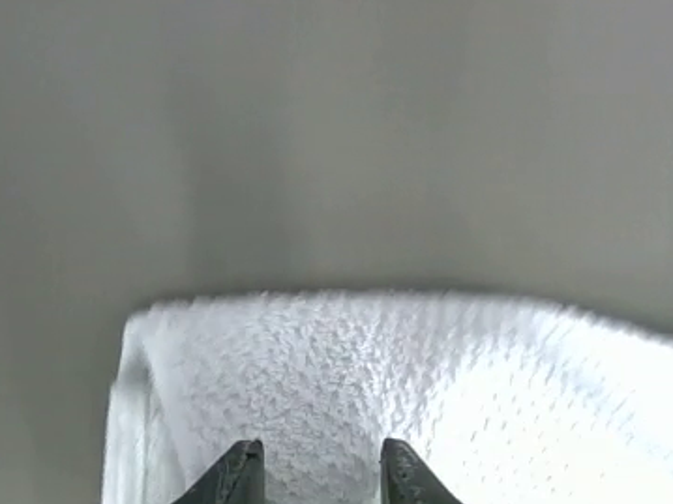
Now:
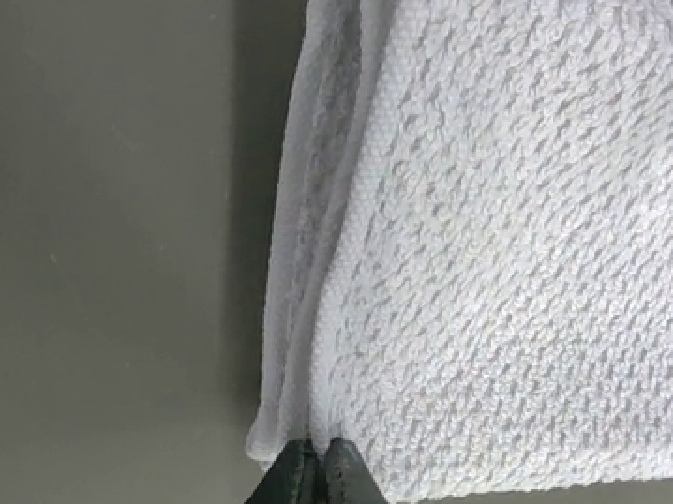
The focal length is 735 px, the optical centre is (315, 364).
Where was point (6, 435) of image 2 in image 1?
out of view
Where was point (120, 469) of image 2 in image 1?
out of view
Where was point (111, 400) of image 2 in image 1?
out of view
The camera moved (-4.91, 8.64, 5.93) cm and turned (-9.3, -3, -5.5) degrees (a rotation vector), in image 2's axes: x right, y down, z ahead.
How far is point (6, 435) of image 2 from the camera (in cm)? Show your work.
Match in image 1: out of view, so can't triangulate
Depth by eye ≈ 15.0 cm
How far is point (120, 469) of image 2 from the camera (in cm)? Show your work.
Match in image 1: out of view, so can't triangulate
Depth by eye ≈ 16.1 cm
